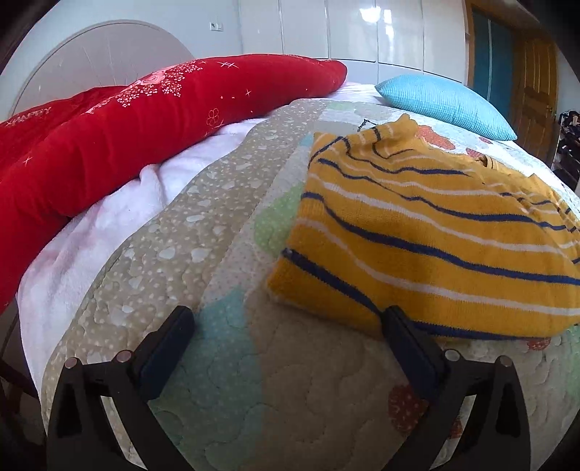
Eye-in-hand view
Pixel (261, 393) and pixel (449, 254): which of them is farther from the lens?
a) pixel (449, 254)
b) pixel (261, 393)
a)
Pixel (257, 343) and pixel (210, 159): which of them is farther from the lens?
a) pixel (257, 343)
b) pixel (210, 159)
b)
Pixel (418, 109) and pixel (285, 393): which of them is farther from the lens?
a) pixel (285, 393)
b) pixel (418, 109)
b)
